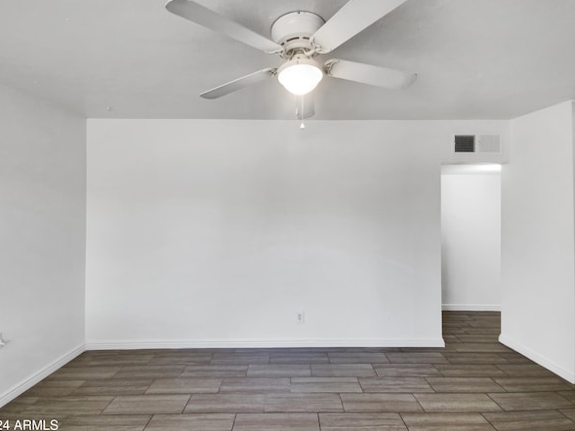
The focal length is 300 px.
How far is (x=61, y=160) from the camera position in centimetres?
275

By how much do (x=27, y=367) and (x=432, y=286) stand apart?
3644mm

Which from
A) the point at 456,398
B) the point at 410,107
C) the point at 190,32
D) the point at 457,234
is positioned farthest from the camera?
the point at 457,234

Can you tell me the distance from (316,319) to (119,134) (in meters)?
2.76

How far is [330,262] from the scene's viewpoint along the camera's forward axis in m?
3.08

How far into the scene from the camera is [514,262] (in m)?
2.99

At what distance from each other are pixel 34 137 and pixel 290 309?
8.89 ft

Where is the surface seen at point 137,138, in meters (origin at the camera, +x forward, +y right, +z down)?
(3.07, -1.53, -0.78)

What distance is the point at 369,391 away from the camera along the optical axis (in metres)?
2.31

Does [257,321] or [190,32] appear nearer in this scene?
[190,32]

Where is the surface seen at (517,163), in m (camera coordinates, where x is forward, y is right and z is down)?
(2.95, 2.31, -0.52)

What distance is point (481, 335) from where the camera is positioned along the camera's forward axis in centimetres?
336

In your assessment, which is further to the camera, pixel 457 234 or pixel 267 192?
pixel 457 234

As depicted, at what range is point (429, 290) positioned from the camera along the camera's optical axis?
3.07m

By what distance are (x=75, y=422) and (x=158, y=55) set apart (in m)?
2.44

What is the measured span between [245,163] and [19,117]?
5.97ft

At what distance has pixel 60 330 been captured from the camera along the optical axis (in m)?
2.73

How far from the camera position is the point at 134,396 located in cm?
229

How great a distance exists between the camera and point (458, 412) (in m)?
2.06

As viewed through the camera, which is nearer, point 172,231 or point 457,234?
point 172,231

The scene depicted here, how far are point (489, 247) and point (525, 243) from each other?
151cm

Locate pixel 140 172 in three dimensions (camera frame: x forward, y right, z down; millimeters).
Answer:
(3070, -1503, -444)

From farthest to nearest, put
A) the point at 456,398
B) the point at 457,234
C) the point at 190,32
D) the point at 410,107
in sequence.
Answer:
the point at 457,234 → the point at 410,107 → the point at 456,398 → the point at 190,32
